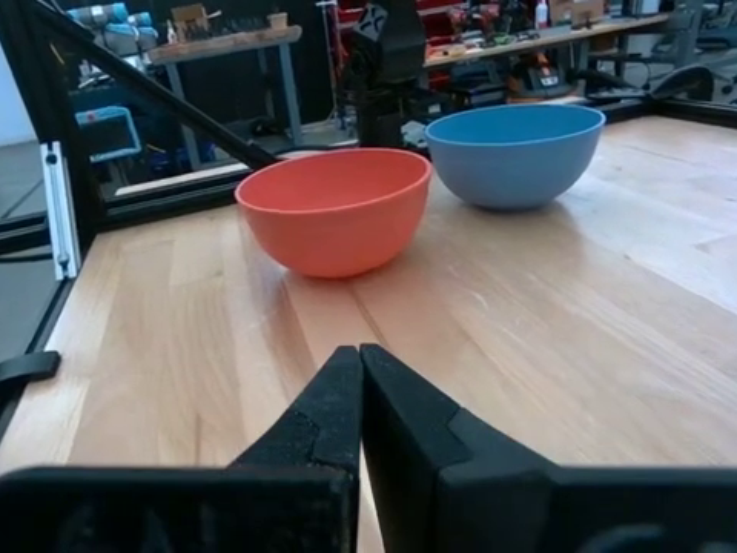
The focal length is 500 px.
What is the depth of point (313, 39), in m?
3.243
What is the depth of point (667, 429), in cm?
21.6
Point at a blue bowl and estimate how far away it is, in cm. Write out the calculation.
Position in the image: (518, 151)
Edge pixels: (432, 156), (591, 156)
Apparent size = 591 - 432 = 159 px
Physical size ~ 12.5 cm
Depth = focal length * physical size / apparent size = 500 * 12.5 / 159 = 39.3 cm
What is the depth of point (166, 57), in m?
2.260
